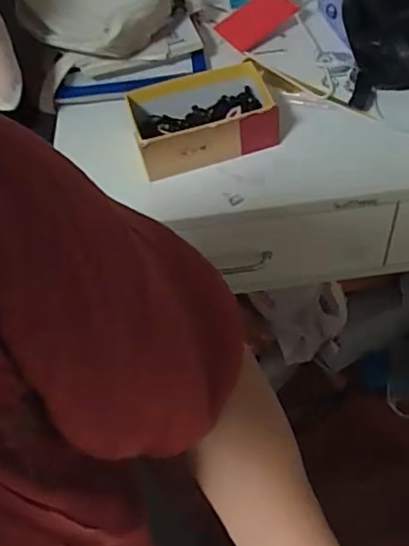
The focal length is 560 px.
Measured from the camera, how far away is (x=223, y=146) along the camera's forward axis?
2.262 feet

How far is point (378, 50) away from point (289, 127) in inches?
5.90

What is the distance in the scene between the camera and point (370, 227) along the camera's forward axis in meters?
0.719

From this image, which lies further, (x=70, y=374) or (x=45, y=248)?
(x=70, y=374)

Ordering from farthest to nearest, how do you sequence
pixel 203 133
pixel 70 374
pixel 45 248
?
pixel 203 133
pixel 70 374
pixel 45 248

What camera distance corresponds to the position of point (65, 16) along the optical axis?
0.740m

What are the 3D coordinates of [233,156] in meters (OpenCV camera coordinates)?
(0.038, -0.151, 0.710)

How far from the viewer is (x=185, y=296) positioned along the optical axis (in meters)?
0.338

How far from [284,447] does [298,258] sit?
15.11 inches

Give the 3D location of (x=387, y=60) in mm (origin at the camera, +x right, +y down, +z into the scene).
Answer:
(236, -276, 687)

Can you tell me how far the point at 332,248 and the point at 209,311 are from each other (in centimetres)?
43.5

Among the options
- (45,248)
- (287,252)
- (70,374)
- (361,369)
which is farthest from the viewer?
(361,369)

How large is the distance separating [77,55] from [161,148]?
197mm

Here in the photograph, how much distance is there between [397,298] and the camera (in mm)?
1256

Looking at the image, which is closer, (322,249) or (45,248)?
(45,248)

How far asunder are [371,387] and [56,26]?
3.244ft

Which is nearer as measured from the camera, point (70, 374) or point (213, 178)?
point (70, 374)

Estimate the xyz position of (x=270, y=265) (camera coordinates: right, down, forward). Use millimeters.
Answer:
(90, -12, 756)

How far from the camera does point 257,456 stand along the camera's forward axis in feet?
1.340

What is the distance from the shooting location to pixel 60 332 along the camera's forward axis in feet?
0.780

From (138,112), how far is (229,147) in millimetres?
129

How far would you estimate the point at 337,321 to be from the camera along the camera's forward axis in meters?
1.141

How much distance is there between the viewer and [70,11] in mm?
743
